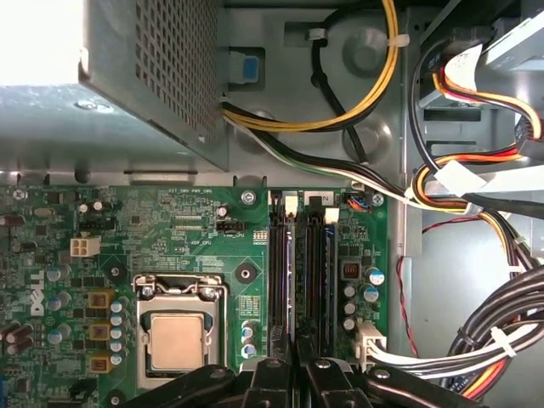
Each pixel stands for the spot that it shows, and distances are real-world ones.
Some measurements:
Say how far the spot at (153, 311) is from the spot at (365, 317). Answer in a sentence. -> distance from the spot at (153, 311) to the spot at (365, 317) is roughly 11.8 cm
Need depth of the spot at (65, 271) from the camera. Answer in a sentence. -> Measured from the camera, the spot at (65, 271) is 19.2 cm away.
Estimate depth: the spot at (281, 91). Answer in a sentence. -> The camera is separated from the spot at (281, 91) by 20.1 cm.
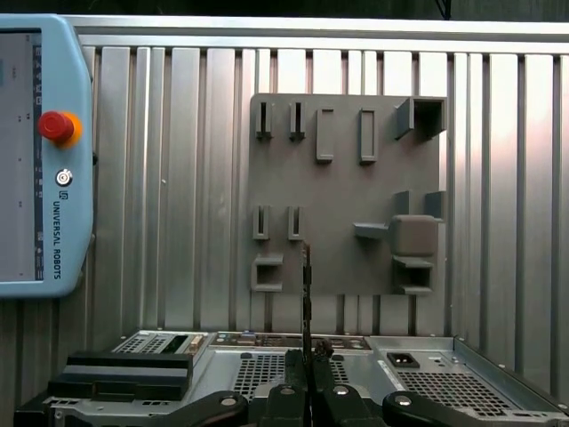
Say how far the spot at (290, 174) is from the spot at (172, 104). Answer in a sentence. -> distance from the spot at (290, 174) to the spot at (172, 104) is roughly 15.3 cm
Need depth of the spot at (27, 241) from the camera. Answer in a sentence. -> Measured from the camera, the spot at (27, 241) is 35.9 cm away.
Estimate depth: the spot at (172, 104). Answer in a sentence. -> The camera is separated from the spot at (172, 104) by 39.0 cm.
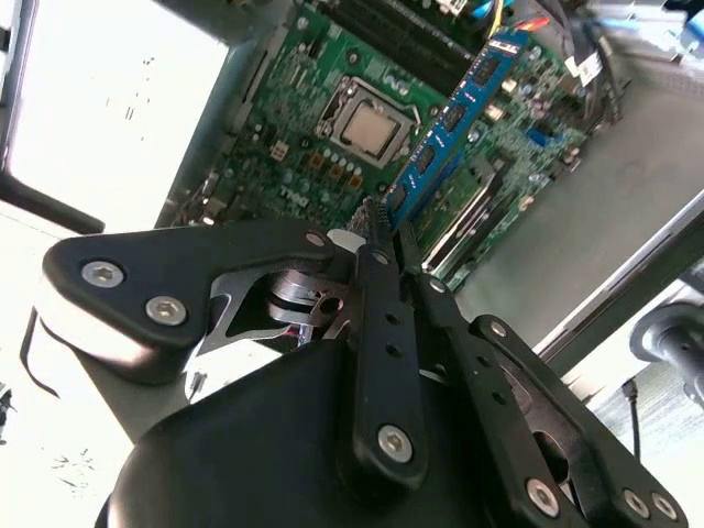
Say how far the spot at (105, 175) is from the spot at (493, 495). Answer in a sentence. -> distance from the spot at (105, 175) to the spot at (493, 495) is roughly 22.8 cm
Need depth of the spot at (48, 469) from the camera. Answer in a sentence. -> Measured from the camera, the spot at (48, 469) is 170.7 cm away.
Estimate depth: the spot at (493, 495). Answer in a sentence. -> The camera is separated from the spot at (493, 495) by 6.8 cm.
